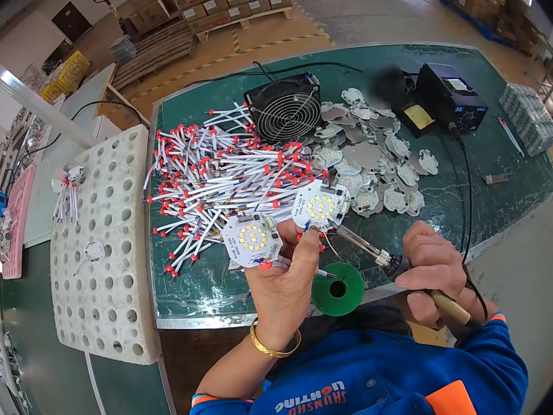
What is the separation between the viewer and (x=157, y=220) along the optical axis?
0.417 m

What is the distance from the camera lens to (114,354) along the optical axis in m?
0.312

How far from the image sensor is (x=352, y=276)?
10.73 inches

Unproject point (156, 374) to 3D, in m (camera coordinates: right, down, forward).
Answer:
(-0.229, 0.342, 0.326)

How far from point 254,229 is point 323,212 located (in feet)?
0.204

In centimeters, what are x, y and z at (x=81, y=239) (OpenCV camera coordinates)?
(-45.6, 8.0, 39.5)

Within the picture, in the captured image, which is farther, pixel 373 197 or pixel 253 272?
pixel 373 197

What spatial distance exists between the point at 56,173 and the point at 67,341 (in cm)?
46.7

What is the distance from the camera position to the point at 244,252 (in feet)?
0.584

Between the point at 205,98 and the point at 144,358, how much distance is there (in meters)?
0.604

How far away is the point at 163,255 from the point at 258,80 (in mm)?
461

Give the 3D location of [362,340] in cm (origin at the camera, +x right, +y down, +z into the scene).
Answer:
(16.1, 23.8, 34.5)

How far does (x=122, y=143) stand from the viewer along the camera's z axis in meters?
0.469

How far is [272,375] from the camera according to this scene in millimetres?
350

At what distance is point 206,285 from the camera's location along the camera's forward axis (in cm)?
37.1

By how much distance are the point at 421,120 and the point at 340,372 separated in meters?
0.463

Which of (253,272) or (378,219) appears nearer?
(253,272)

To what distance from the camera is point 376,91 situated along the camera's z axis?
0.415 meters

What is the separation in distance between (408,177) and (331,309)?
26.2cm

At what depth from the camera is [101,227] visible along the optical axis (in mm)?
402

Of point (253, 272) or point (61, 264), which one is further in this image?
point (61, 264)
